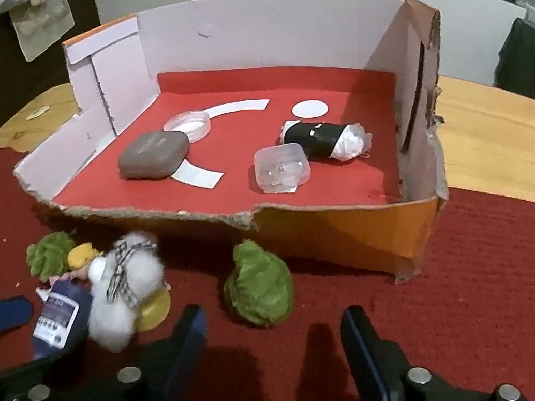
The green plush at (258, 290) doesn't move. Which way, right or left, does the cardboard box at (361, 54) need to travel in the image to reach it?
left
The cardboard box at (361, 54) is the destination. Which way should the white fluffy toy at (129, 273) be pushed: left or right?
right
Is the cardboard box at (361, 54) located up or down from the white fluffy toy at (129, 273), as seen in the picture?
up
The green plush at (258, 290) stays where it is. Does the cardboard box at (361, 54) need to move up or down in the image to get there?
down
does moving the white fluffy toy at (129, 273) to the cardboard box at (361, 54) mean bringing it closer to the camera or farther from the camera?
farther
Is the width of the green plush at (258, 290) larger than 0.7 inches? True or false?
true
